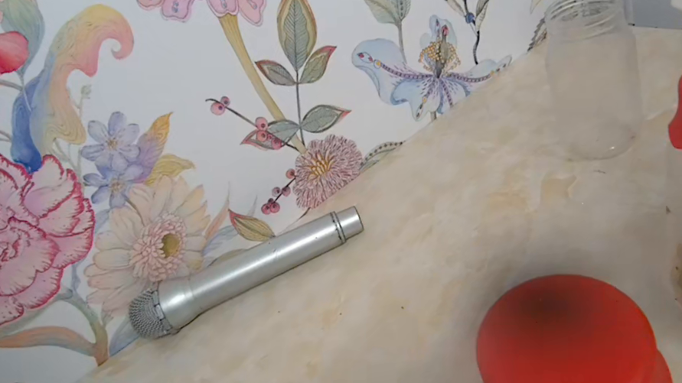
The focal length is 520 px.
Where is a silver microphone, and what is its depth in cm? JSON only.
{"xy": [185, 296], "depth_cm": 48.3}
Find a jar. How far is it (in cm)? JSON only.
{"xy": [573, 367], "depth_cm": 18.3}
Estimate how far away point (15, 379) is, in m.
0.47
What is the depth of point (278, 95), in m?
0.53
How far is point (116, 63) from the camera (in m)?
0.45
